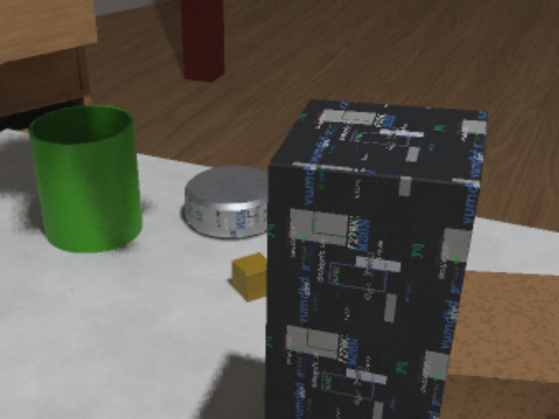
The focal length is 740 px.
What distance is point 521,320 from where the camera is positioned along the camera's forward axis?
48.1 centimetres

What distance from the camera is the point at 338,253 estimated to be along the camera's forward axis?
30.0cm

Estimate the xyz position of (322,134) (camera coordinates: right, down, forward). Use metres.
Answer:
(0.016, -0.030, 0.314)

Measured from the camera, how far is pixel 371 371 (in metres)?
0.32

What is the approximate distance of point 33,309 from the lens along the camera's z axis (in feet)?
1.82

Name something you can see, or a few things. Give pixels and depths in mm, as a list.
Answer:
- box (363, 315): 311 mm
- cube (249, 276): 562 mm
- mug (88, 177): 597 mm
- can (228, 202): 642 mm

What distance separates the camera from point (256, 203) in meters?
0.64

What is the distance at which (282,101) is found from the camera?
2736 mm

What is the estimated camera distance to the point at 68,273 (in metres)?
0.60

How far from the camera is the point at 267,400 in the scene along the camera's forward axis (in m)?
0.35
